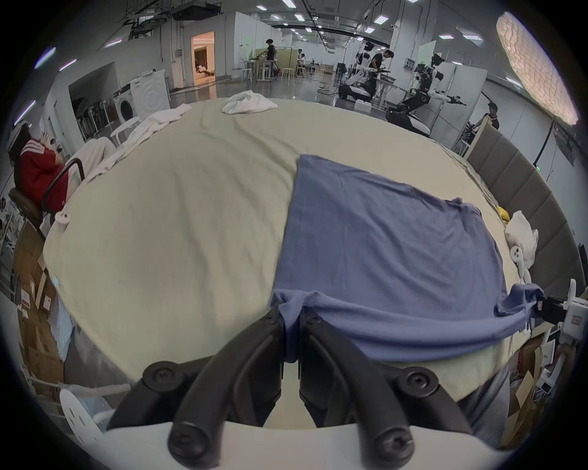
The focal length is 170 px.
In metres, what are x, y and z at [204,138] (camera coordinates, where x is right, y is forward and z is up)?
(-0.268, 0.422, 0.290)

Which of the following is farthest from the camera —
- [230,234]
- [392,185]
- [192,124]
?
[192,124]

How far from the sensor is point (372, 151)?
1.498ft

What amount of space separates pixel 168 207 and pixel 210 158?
0.539 feet

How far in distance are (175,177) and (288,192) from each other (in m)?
0.258

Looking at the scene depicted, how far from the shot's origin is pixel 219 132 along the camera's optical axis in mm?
445

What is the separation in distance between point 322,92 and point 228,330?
456.9 centimetres

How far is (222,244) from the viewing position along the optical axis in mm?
236

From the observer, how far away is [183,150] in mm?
383

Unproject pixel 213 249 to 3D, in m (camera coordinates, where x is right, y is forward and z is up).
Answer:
(-0.115, 0.229, -0.020)

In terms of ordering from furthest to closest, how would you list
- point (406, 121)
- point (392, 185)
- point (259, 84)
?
point (259, 84)
point (406, 121)
point (392, 185)

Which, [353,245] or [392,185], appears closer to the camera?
[353,245]

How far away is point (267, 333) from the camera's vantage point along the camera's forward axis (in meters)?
0.077

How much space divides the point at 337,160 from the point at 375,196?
0.453 ft

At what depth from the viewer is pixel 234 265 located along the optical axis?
0.220 metres

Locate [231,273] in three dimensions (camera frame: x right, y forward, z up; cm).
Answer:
(-8.3, 21.3, -4.9)

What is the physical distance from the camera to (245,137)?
42.7 centimetres

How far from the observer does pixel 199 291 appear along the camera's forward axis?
0.194 m

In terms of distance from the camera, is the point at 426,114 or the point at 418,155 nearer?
the point at 418,155

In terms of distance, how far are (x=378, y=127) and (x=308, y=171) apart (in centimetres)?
59.0

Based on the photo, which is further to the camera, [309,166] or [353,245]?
[309,166]

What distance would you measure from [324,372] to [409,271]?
0.250 metres

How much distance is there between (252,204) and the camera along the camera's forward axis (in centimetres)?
28.3
